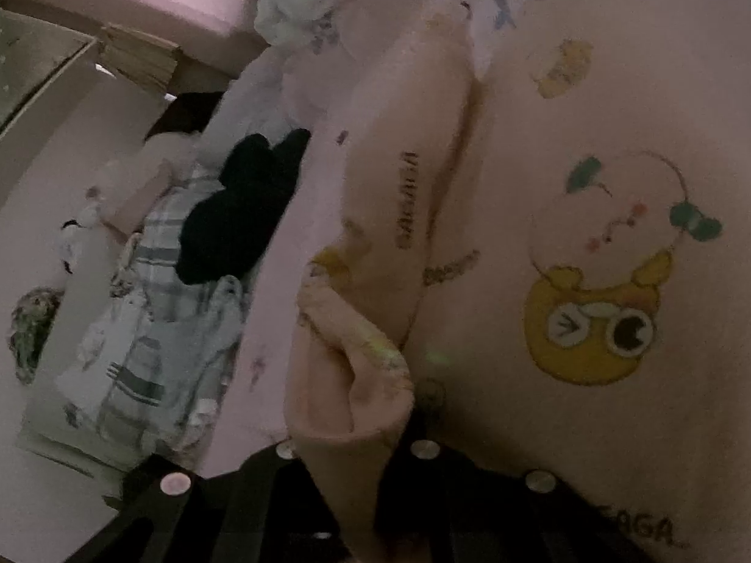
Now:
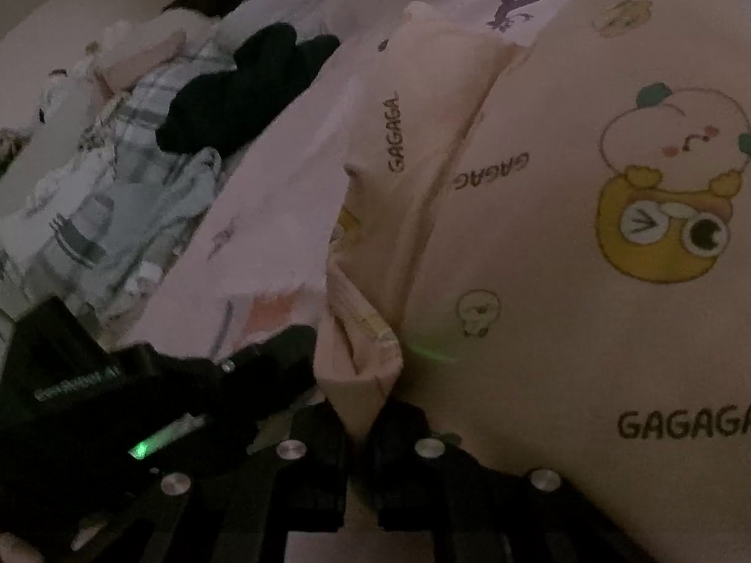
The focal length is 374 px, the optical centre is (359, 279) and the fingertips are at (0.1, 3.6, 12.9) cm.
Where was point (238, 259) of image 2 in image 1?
[273, 388]
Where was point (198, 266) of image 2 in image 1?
[244, 398]
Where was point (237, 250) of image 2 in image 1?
[271, 379]
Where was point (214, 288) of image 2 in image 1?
[261, 418]
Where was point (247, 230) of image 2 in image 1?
[275, 358]
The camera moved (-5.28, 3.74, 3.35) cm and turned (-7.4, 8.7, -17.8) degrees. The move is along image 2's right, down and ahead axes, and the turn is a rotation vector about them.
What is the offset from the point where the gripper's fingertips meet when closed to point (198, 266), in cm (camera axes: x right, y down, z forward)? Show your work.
In image 1: (244, 398)
Lens distortion: small
With the camera's turn undone = (244, 398) rotated by (7.4, -8.7, 17.8) degrees = (158, 303)
Shift in x = 158 - 198 = -40 px
Pixels from centre = 158 - 359 = -201 px
Depth = (focal length * move right - pixels from centre * move ahead) / shift = (374 * (-5.28) - (-201) * 3.35) / (-40) = (-1974.72 - (-673.35)) / (-40) = -1301.37 / (-40) = 32.5 cm
Right of the camera ≈ -15.0 cm
Down from the camera ≈ -1.2 cm
From the fingertips = (right, down, depth) - fingertips = (-15.0, -1.2, 32.5) - (0.1, 3.6, 12.9) = (-15.1, -4.8, 19.6) cm
Between the fingers? no
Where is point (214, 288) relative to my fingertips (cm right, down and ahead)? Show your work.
In image 1: (261, 418)
Lens distortion: too large to triangulate
Depth by eye ≈ 26.3 cm
Right of the camera ≈ -10.8 cm
Down from the camera ≈ 0.7 cm
From the fingertips = (right, down, depth) - fingertips = (-10.8, 0.7, 26.3) - (0.1, 3.6, 12.9) = (-10.9, -2.9, 13.4) cm
Between the fingers? no
